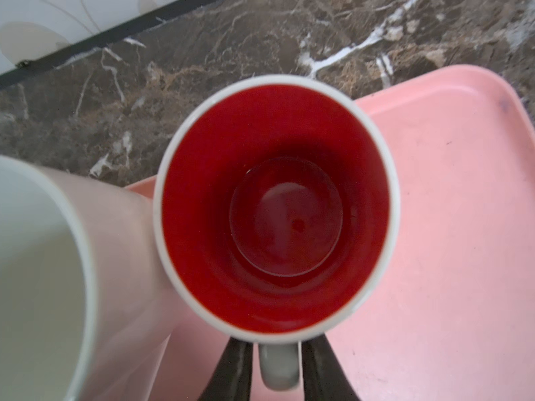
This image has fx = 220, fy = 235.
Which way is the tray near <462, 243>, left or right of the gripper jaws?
Confirmed: right.
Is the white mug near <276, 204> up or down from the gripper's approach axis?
Go up.
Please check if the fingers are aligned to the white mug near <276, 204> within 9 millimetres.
No
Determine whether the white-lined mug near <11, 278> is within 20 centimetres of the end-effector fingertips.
Yes
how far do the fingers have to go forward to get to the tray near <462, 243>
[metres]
Around 0.052 metres to go.
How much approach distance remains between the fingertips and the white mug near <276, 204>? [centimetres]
6.5 centimetres in the pointing direction.
